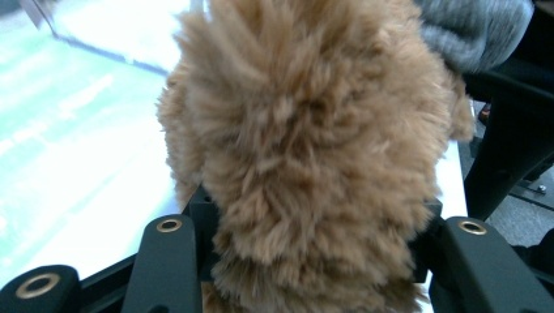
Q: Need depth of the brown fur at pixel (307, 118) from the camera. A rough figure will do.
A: Approximately 7 cm.
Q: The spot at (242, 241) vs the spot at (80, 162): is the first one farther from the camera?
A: nope
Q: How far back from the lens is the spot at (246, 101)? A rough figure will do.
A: I'd say 7 cm.
